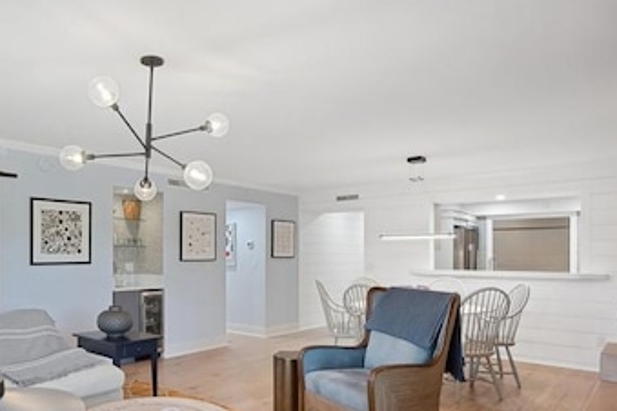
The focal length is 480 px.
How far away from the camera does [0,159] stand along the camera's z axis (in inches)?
159

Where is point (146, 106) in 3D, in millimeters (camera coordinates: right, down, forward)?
(-1142, -685, 3289)

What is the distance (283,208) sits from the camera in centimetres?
767

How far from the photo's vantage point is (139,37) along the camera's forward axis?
232 cm

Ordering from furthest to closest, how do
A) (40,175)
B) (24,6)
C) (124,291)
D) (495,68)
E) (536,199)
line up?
(536,199), (124,291), (40,175), (495,68), (24,6)

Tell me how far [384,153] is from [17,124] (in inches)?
139

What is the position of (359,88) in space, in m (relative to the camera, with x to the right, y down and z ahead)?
(0.28, -0.72, 3.28)

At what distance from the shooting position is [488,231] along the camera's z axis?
22.9 ft

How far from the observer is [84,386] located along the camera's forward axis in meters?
2.92

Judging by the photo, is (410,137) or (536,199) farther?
(536,199)

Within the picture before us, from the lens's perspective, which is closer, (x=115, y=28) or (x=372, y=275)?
(x=115, y=28)

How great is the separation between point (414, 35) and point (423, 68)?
45 cm

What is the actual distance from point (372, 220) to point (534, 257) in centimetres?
203

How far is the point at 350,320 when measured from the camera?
18.4 ft

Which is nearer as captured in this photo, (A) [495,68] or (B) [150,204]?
(A) [495,68]

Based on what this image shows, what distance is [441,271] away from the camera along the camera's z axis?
6.56 m

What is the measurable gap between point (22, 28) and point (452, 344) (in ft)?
9.91

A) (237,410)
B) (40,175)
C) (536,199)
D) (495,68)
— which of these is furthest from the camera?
(536,199)

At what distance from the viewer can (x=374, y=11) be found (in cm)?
231

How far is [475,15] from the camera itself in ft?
7.97

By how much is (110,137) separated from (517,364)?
505 centimetres

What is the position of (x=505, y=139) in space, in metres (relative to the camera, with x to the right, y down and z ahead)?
(1.68, -0.55, 4.81)

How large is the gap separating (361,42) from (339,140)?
206 centimetres
